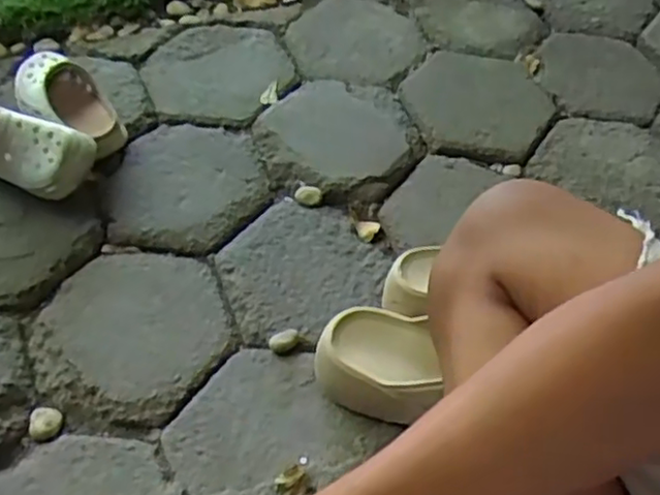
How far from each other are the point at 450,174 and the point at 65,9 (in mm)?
587

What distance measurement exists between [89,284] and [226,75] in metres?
0.354

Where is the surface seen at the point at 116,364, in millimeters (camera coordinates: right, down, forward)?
(-210, 115, 717)

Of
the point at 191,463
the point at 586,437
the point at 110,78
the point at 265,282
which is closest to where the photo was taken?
the point at 586,437

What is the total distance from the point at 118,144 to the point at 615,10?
774 mm

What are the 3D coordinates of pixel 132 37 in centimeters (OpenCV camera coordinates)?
(-27.6, -29.4, 102.3)

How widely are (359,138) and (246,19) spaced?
11.84 inches

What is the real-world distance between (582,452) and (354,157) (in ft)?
1.923

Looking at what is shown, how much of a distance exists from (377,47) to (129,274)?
48.8cm

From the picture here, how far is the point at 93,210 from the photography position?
841 millimetres

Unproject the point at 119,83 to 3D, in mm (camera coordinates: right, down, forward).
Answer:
(-279, -218, 971)

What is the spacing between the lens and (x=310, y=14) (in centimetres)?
104.5

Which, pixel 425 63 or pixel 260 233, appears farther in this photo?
pixel 425 63

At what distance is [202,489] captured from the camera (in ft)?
2.090

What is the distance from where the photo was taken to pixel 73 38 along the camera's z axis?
1.017m

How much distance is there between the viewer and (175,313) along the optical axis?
752 millimetres

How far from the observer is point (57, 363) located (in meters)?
0.721

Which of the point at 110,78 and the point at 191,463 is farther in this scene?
the point at 110,78

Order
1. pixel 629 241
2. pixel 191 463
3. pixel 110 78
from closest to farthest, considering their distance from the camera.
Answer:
1. pixel 629 241
2. pixel 191 463
3. pixel 110 78

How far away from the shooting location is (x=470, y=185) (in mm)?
849

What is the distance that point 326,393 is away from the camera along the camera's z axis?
677mm

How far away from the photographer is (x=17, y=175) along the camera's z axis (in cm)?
80.4

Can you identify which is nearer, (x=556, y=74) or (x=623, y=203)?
(x=623, y=203)
